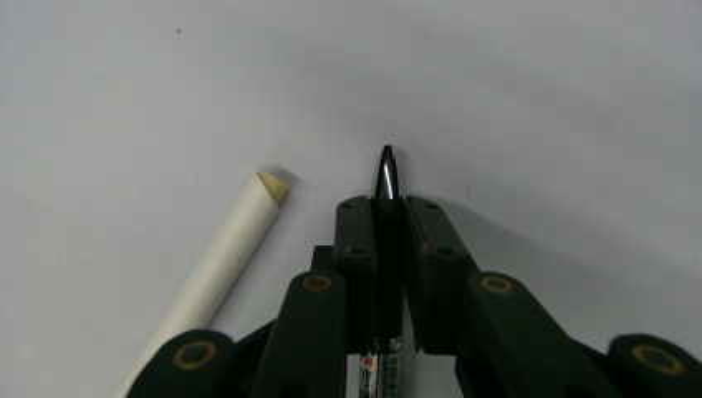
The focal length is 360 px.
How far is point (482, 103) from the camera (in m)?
0.11
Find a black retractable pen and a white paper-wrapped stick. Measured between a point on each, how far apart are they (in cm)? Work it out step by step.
Black retractable pen: at (388, 296), depth ~ 9.1 cm
White paper-wrapped stick: at (235, 241), depth ~ 10.7 cm
Difference in the image plane ~ 4.5 cm
Depth difference = 10.7 - 9.1 = 1.6 cm
Straight-line distance = sqrt(difference in the image plane**2 + depth difference**2) = sqrt(4.5**2 + 1.6**2) = 4.8 cm
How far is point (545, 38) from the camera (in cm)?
11.3
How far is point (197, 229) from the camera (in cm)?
11.6
